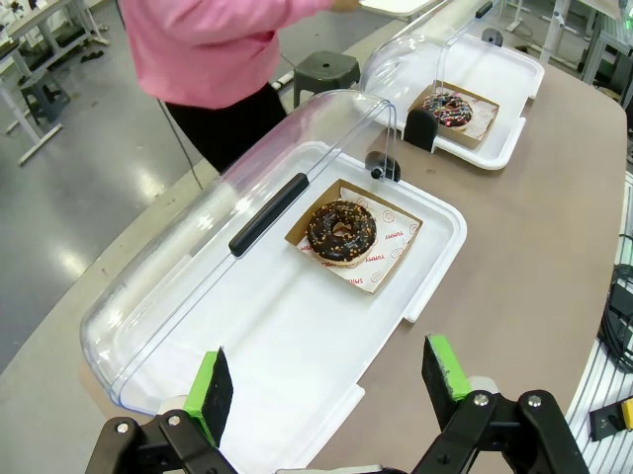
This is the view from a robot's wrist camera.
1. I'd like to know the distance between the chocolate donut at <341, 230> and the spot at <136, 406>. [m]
0.330 m
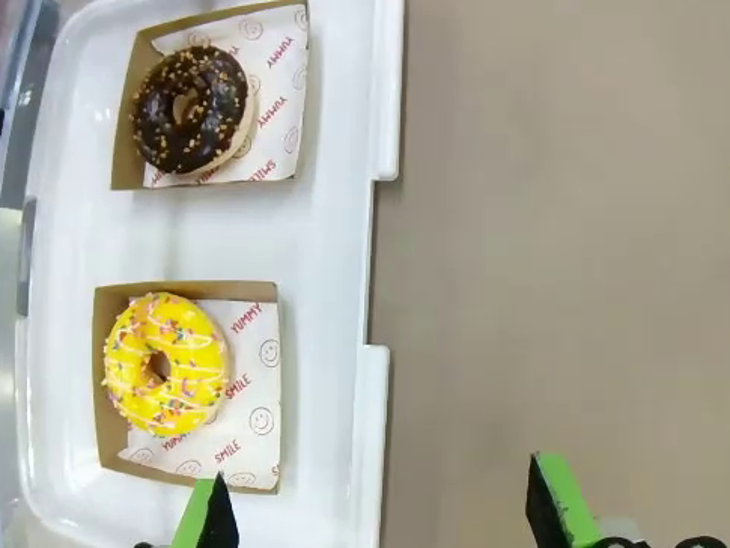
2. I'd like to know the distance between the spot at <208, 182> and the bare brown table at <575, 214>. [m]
0.241 m
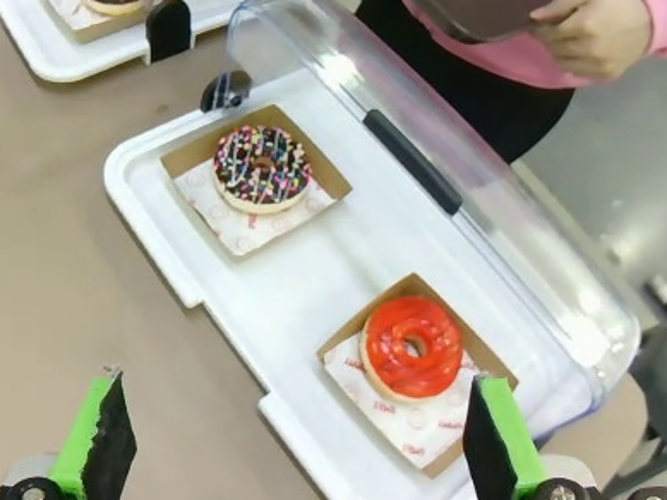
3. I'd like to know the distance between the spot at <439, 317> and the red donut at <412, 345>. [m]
0.035 m
